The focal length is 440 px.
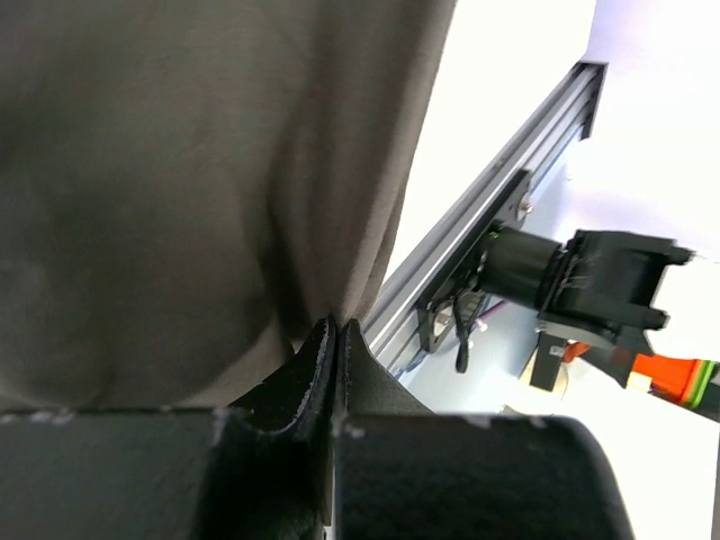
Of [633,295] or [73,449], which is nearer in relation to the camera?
[73,449]

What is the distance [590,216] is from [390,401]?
66.9 centimetres

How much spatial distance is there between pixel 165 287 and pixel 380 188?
0.081 meters

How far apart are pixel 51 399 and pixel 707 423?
8.366ft

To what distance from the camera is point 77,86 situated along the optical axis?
0.107m

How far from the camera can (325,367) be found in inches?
3.99

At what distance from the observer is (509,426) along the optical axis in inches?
1.29

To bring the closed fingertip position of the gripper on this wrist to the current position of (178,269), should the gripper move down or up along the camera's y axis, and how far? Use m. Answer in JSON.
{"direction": "up", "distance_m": 0.019}

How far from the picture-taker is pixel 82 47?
0.340 feet

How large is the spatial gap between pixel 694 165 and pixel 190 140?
60.8 cm

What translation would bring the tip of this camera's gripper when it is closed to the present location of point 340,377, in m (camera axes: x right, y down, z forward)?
(0.001, 0.005, -0.055)

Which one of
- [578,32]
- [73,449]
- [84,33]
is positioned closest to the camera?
[73,449]

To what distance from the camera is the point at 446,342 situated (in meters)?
0.410

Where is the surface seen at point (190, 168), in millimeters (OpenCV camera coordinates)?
(-52, -33, 138)

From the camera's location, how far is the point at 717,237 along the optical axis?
558 millimetres

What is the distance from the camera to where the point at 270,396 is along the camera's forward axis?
83 millimetres

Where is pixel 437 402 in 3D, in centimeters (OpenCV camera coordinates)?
(8.2, 13.1, 45.6)

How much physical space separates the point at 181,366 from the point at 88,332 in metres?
0.039

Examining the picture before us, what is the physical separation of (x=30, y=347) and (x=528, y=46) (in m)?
0.360

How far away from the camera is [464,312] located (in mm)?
385

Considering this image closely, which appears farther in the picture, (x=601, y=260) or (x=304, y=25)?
(x=601, y=260)

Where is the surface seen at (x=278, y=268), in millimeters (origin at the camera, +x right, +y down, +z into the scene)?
(-31, -3, 173)

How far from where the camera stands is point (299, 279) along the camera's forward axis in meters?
0.172

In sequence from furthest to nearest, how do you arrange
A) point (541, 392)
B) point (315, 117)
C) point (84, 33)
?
1. point (541, 392)
2. point (315, 117)
3. point (84, 33)

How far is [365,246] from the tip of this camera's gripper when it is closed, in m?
0.030

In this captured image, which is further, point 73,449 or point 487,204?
point 487,204

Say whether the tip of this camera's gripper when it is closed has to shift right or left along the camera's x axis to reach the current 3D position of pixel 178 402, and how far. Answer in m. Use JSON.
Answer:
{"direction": "left", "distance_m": 0.065}
